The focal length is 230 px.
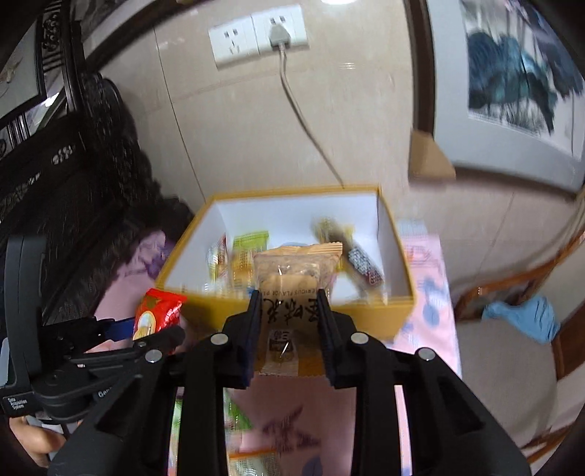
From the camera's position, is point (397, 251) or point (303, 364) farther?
point (397, 251)

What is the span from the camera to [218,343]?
74 millimetres

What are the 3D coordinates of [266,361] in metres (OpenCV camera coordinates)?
(-0.012, 0.064, 0.105)

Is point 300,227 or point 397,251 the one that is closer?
point 397,251

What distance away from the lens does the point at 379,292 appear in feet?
1.015

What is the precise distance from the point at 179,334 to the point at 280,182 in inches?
14.97

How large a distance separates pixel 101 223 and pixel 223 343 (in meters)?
0.565

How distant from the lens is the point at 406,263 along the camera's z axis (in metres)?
0.233

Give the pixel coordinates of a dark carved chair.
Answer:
(84, 175)

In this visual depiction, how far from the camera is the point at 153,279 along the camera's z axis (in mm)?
448

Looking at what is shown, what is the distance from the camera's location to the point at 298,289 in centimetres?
12.0

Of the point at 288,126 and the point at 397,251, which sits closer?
the point at 397,251

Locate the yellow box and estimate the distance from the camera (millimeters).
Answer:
(365, 314), 219 millimeters

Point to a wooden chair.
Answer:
[512,351]

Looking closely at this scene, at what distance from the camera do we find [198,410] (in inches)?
1.72

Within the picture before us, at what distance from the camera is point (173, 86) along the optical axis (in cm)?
34.3

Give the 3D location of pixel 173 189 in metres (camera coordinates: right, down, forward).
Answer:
(-0.311, -0.136, 0.535)

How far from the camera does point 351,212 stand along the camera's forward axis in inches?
15.94

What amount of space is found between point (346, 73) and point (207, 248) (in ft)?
1.332

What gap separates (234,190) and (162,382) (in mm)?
491
